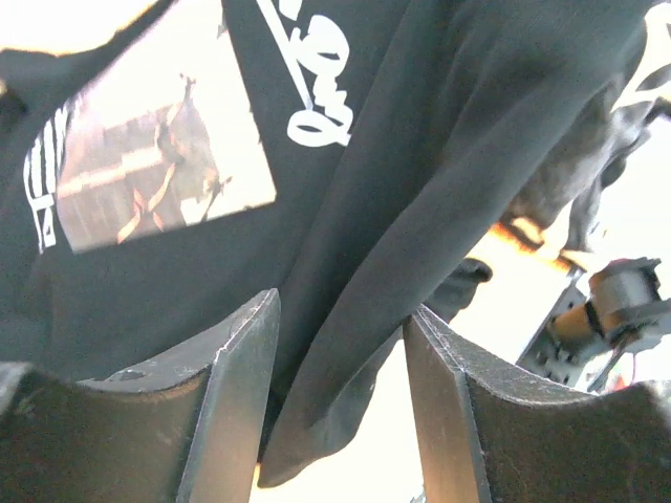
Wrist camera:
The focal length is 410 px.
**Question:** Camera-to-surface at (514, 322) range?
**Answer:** 51.7 cm

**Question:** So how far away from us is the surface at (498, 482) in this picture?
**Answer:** 6.3 cm

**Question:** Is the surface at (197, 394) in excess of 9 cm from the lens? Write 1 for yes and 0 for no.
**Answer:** 0

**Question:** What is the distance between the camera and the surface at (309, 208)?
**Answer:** 22.6 cm

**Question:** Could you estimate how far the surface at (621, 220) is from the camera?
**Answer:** 71.0 cm

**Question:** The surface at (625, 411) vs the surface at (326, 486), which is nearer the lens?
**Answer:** The surface at (625, 411)

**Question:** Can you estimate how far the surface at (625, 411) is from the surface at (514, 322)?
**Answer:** 52.1 cm

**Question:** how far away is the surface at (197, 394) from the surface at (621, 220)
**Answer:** 82.6 cm

